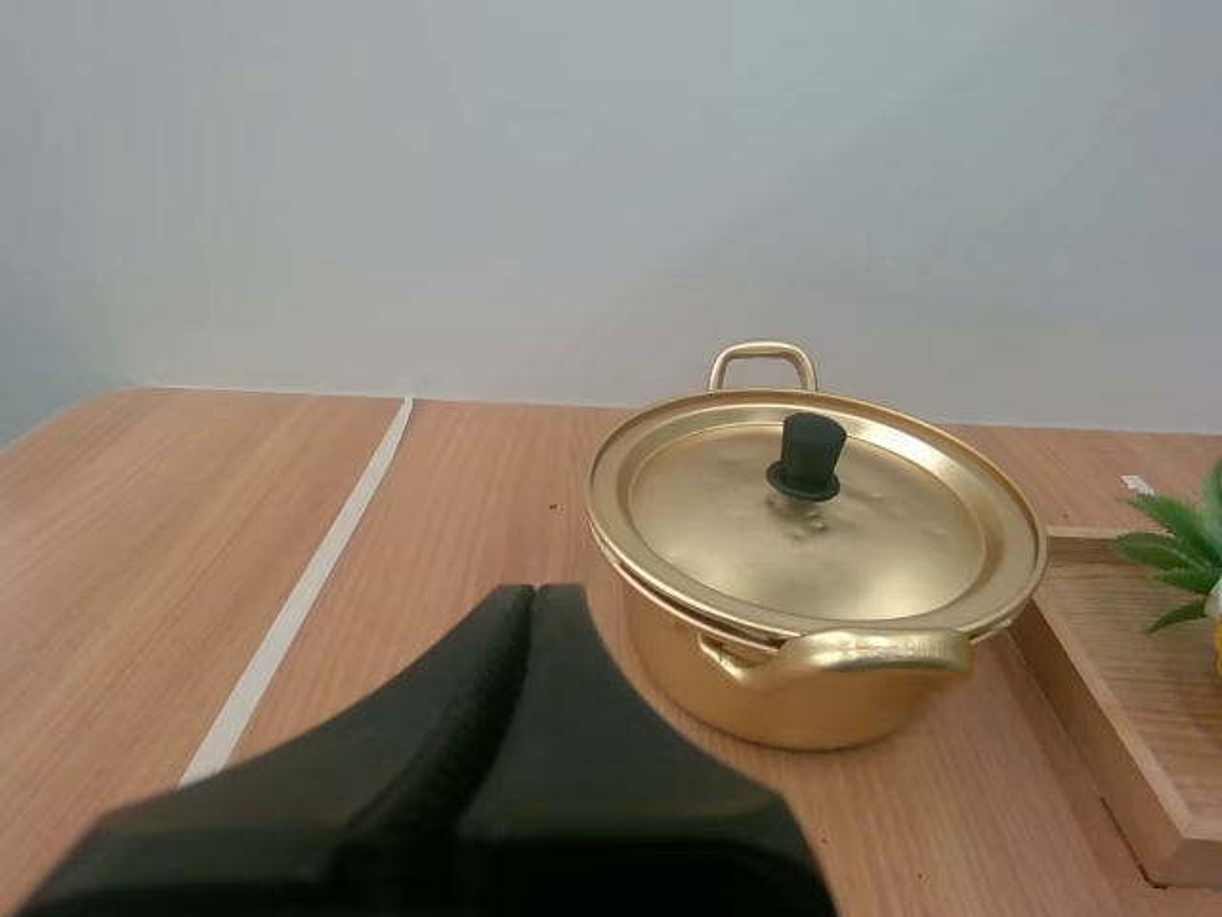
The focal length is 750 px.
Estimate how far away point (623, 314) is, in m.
0.470
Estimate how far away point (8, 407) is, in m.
0.514
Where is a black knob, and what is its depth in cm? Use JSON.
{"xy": [812, 438], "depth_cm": 27.0}
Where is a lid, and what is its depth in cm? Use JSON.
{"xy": [783, 511], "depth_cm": 26.9}
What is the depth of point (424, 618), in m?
0.322
